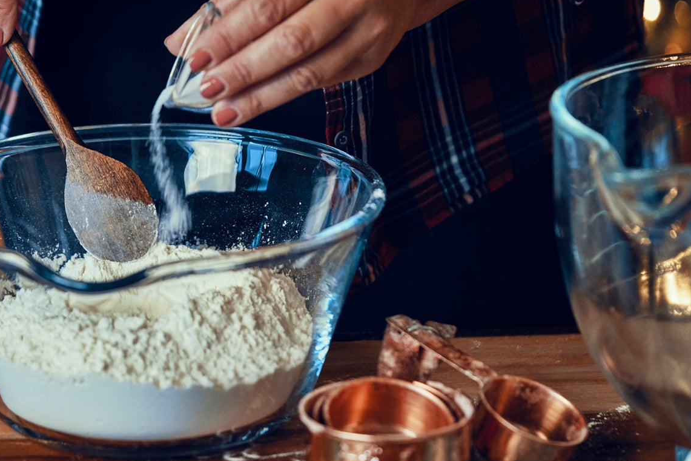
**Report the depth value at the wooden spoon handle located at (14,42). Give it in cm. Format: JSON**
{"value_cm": 96.6}

